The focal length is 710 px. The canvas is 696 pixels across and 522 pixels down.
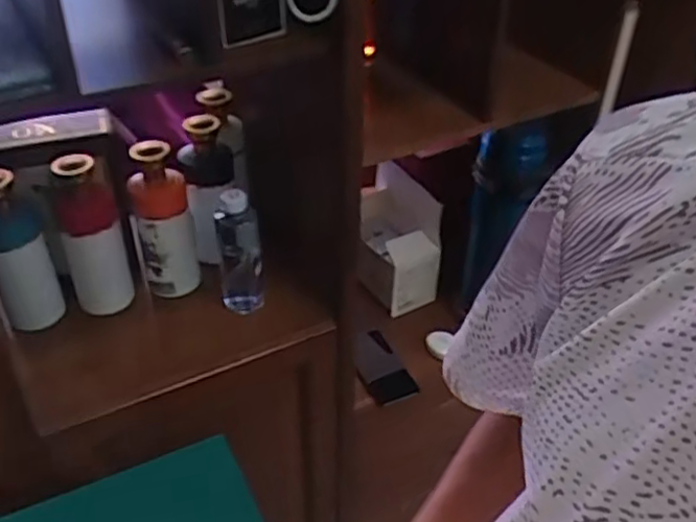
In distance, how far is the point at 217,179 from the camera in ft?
3.607

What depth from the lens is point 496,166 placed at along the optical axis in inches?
41.60

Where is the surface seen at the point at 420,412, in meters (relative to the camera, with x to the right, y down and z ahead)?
(0.129, 0.270, 1.268)

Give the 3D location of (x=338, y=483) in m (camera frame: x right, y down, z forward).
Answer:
(-0.018, 0.399, 1.276)

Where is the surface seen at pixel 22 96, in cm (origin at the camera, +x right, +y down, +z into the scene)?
(-28.3, -14.3, 62.1)

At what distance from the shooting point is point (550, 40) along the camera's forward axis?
35.13 inches

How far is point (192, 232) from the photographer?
1039mm

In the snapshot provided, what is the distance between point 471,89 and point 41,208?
1.948 ft

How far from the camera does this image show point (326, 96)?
0.807m

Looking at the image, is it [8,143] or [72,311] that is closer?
[8,143]

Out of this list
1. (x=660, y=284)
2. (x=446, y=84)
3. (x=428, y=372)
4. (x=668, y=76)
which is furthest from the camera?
(x=668, y=76)

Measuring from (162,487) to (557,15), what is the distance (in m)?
0.744

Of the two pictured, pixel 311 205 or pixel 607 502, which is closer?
pixel 607 502

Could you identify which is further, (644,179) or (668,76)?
(668,76)

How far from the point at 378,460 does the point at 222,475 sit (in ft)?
1.709

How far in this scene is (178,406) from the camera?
930 millimetres

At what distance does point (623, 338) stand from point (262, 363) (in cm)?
75.0

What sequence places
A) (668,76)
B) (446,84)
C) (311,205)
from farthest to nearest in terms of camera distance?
(668,76) > (311,205) > (446,84)

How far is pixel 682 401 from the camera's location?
0.228 m

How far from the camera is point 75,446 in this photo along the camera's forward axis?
0.882m

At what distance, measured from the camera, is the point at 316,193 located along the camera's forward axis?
97.9 cm

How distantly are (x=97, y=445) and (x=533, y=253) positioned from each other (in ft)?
2.377

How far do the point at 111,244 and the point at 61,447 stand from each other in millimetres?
264
